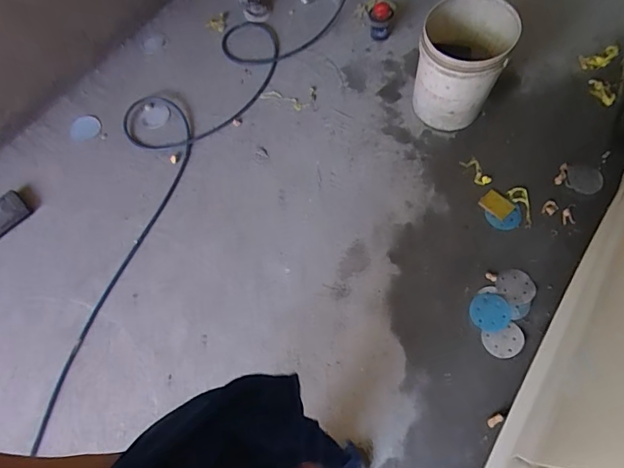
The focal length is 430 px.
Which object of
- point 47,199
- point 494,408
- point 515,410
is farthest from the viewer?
point 47,199

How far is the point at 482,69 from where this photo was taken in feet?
4.476

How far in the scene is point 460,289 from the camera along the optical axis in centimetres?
138.0

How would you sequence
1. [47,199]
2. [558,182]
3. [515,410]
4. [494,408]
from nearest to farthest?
[515,410] < [494,408] < [47,199] < [558,182]

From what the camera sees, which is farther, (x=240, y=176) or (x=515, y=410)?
(x=240, y=176)

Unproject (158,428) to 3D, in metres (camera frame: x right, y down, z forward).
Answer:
(-0.146, 0.184, 0.412)

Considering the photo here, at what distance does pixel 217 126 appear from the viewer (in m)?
1.581

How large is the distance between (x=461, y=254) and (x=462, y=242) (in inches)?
1.69

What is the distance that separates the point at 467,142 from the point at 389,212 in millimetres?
433

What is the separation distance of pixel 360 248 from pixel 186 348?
62.4cm

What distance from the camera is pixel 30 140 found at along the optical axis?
4.614 feet

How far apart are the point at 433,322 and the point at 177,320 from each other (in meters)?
0.787

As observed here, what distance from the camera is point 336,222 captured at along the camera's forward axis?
4.819ft

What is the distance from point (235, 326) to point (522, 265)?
946 mm

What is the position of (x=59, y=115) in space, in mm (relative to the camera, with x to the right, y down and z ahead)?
(-828, -389, 1421)

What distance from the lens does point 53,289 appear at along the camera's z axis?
1.323m

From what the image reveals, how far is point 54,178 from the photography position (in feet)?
4.575

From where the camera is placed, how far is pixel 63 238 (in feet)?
4.467

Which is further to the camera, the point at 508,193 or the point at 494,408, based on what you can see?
the point at 508,193

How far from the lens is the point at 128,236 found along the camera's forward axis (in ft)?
4.604

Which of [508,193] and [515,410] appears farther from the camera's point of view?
[508,193]

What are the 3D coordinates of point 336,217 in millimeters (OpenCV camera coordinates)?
(84, -55, 1476)

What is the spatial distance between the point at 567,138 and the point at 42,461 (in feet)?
5.880
